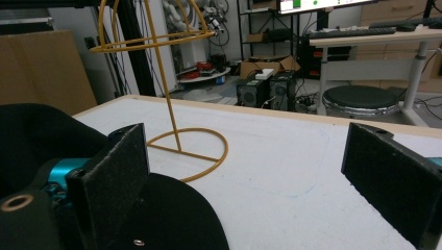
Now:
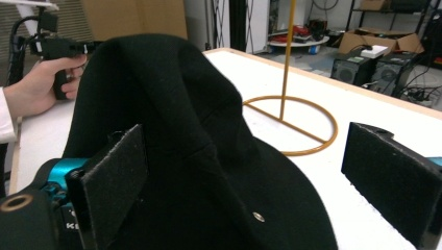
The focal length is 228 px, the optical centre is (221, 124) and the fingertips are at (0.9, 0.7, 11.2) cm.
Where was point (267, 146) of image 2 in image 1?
[166, 178]
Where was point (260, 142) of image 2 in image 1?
[158, 176]
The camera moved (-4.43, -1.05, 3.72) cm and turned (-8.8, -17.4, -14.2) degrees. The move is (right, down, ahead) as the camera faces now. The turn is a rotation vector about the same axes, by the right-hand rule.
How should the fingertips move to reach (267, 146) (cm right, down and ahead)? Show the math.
Match in image 1: (166, 178)
Lens distortion: small
Corrected for the turn = (166, 178) rotated by (8.8, 17.4, 14.2) degrees = (229, 135)
Disparity in x = 229 - 267 = -38 px
Pixels from centre = 229 - 221 = 8 px
Depth = (focal length * move right - pixels from centre * move ahead) / disparity = (228 * (-4.43) - 8 * 3.72) / (-38) = (-1010.04 - 29.76) / (-38) = -1039.8 / (-38) = 27.4 cm
Right of the camera = (x - centre x) * depth / focal length = (267 - 221) * 27.4 / 228 = 5.5 cm
Down from the camera = (y - centre y) * depth / focal length = (146 - 124) * 27.4 / 228 = 2.6 cm
From the fingertips = (right, down, depth) - fingertips = (5.5, 2.6, 27.4) - (0.9, 0.7, 11.2) = (4.6, 1.9, 16.2) cm
Would the fingertips close on that exact spot? no
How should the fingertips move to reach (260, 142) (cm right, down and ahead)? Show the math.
Match in image 1: (158, 176)
Lens distortion: small
Corrected for the turn = (158, 176) rotated by (8.8, 17.4, 14.2) degrees = (223, 131)
Disparity in x = 223 - 260 = -37 px
Pixels from centre = 223 - 221 = 2 px
Depth = (focal length * move right - pixels from centre * move ahead) / disparity = (228 * (-4.43) - 2 * 3.72) / (-37) = (-1010.04 - 7.44) / (-37) = -1017.48 / (-37) = 27.5 cm
Right of the camera = (x - centre x) * depth / focal length = (260 - 221) * 27.5 / 228 = 4.7 cm
Down from the camera = (y - centre y) * depth / focal length = (142 - 124) * 27.5 / 228 = 2.2 cm
From the fingertips = (right, down, depth) - fingertips = (4.7, 2.2, 27.5) - (0.9, 0.7, 11.2) = (3.8, 1.5, 16.3) cm
Would the fingertips close on that exact spot? no
